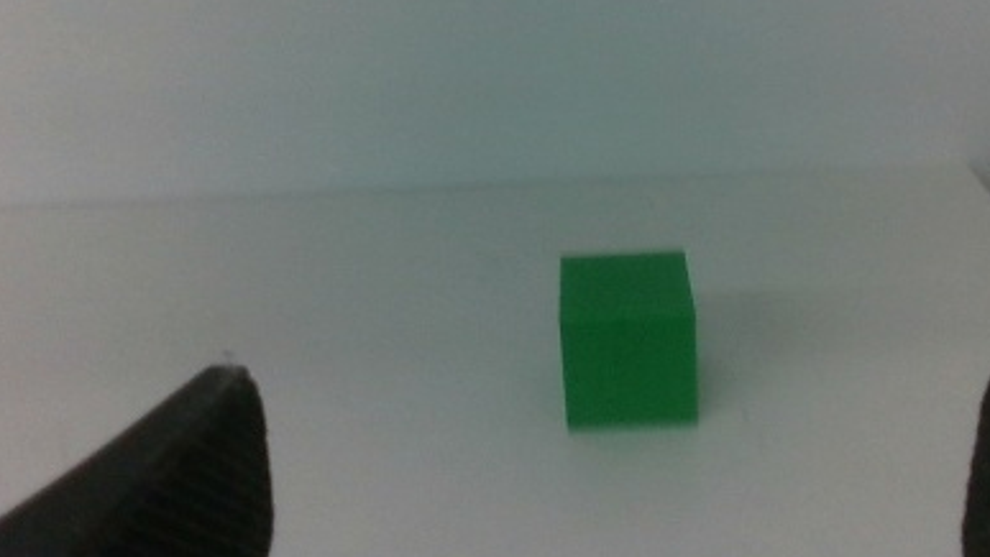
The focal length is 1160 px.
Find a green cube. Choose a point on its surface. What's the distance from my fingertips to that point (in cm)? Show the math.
Where the fingertips would meet: at (622, 451), depth ≈ 11.9 cm
Green cube: at (622, 289), depth ≈ 44.1 cm
Ahead = object depth - fingertip depth = 44.1 - 11.9 = 32.2 cm
Right of the fingertips ≈ 1.8 cm
Down from the fingertips ≈ 2.5 cm
Straight-line distance = √(ahead² + right² + down²) = √(32.2² + 1.8² + 2.5²) = 32.3 cm
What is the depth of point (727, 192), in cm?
60.8
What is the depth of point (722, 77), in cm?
63.2
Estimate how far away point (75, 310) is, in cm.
52.3
